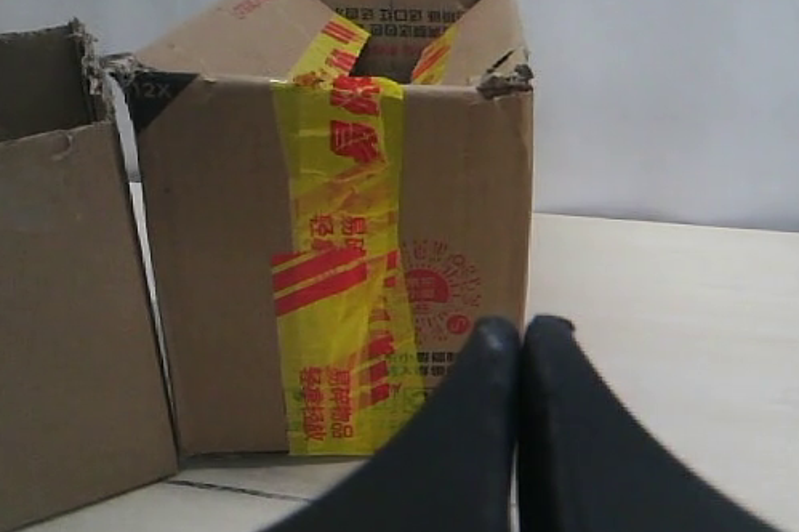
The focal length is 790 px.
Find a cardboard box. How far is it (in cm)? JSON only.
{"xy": [53, 319], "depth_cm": 33.1}
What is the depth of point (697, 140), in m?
0.646
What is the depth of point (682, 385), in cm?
45.2
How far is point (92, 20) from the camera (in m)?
0.669
